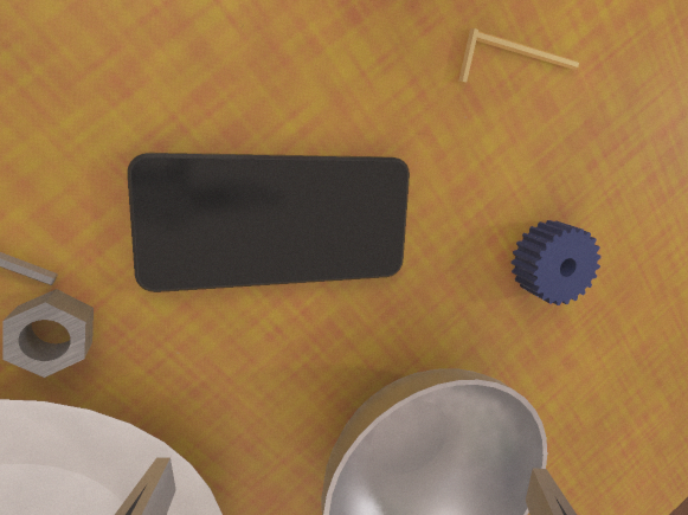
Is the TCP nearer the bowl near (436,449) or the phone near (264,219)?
The phone
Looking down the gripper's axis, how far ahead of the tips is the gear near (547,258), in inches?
7.2 in
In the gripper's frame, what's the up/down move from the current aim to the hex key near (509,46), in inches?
3.2 in up
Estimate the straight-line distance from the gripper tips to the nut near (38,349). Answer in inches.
7.5 in
